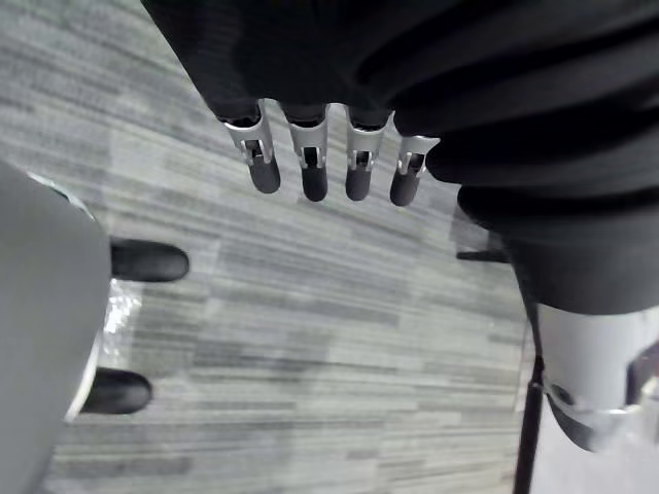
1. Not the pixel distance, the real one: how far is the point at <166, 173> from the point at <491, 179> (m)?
roughly 0.579 m
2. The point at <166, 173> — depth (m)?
roughly 0.530 m
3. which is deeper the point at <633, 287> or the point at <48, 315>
the point at <48, 315>
